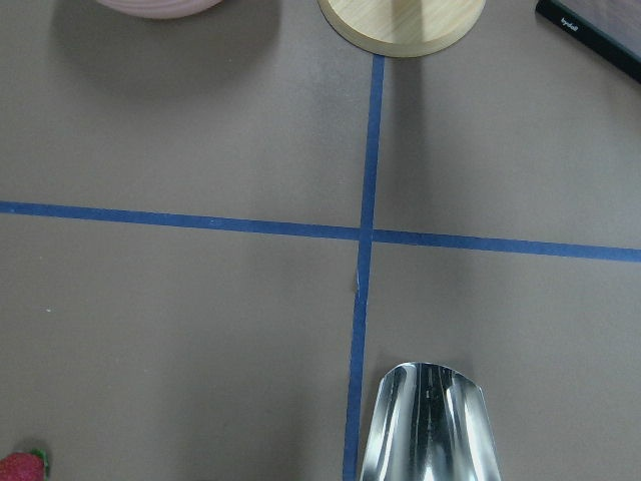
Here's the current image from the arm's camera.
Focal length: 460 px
Input: what depth is the metal scoop at
Output: Approximately 32.3 cm
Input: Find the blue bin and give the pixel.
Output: Blue bin not visible
